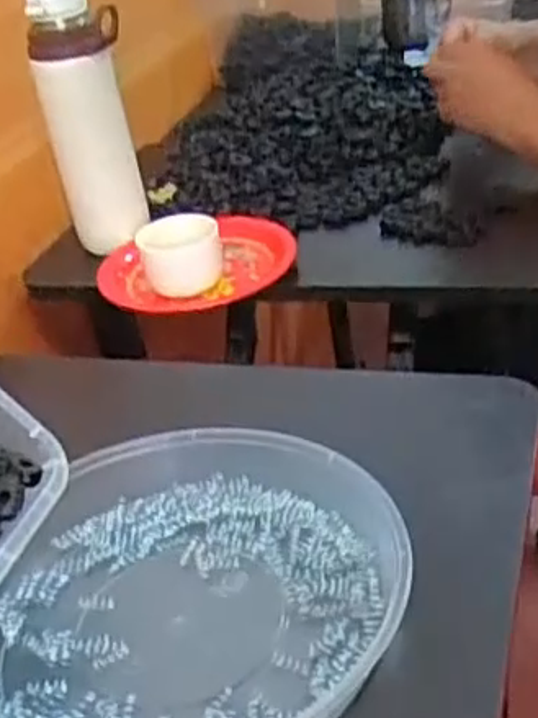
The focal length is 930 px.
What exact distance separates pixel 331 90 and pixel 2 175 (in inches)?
15.36

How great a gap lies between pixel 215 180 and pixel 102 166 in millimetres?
127

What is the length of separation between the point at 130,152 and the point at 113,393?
0.840ft

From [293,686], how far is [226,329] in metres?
0.565

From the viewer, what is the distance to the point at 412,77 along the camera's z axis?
117.3 cm

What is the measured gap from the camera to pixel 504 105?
0.881 meters

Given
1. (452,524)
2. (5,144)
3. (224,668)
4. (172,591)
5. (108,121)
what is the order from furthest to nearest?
(5,144), (108,121), (452,524), (172,591), (224,668)

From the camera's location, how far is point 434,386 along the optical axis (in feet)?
2.014

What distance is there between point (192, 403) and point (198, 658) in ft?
0.864

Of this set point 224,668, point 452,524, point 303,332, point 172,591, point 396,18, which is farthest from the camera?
point 396,18

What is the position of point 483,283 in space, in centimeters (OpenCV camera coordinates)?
(17.0, -6.0, 73.3)

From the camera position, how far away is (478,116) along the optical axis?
2.892 ft

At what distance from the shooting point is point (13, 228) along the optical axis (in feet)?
2.995

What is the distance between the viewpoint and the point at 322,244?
0.830m

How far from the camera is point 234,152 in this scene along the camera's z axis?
0.931 metres

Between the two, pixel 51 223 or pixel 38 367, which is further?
pixel 51 223

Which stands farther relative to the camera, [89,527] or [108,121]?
[108,121]

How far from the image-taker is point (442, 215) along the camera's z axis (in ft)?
2.744

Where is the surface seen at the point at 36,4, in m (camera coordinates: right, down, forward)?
(-0.179, -0.275, 0.757)

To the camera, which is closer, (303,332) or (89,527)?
(89,527)

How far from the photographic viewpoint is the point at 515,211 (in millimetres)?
829

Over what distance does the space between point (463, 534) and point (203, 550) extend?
155 mm

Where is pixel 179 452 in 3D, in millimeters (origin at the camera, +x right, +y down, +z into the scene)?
(-53, 55, 549)
